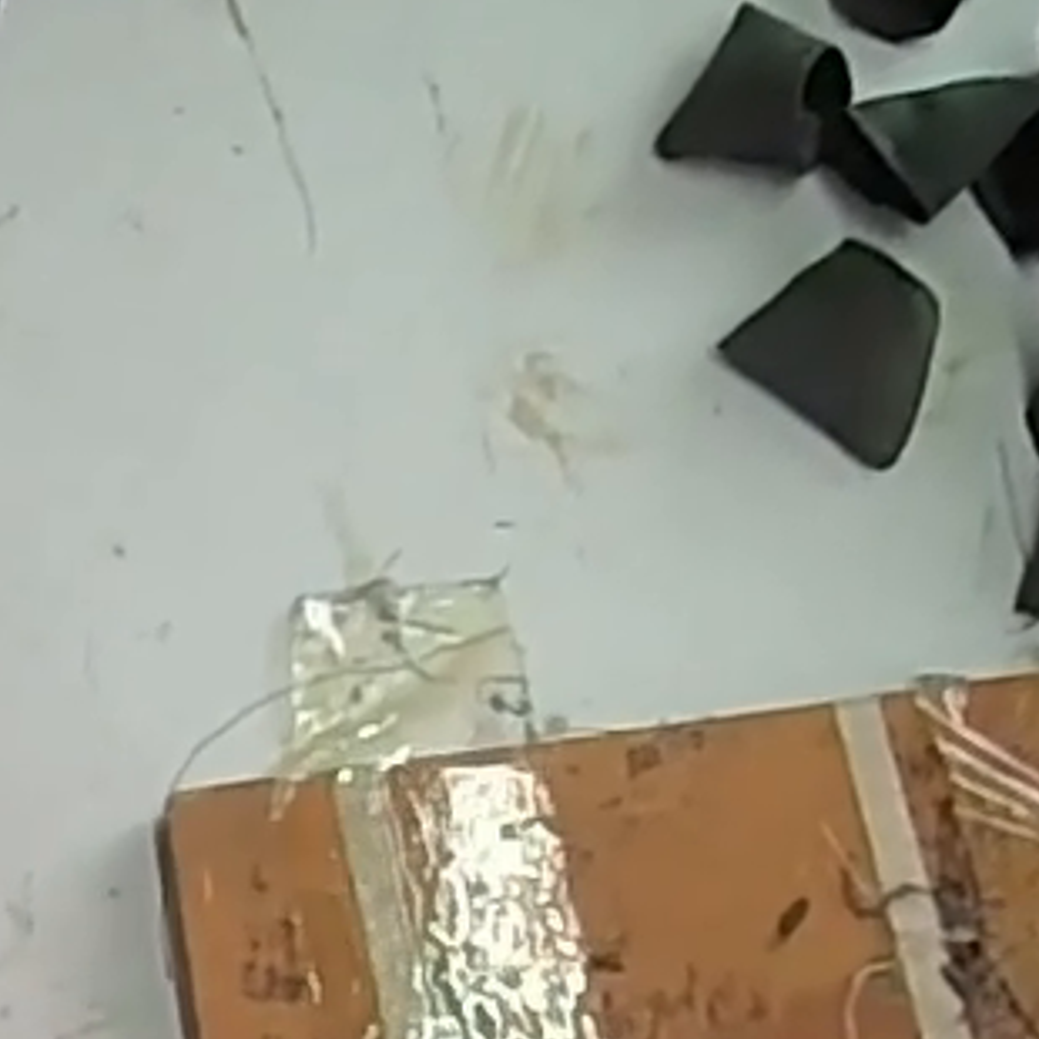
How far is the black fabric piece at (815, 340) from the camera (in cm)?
40.5
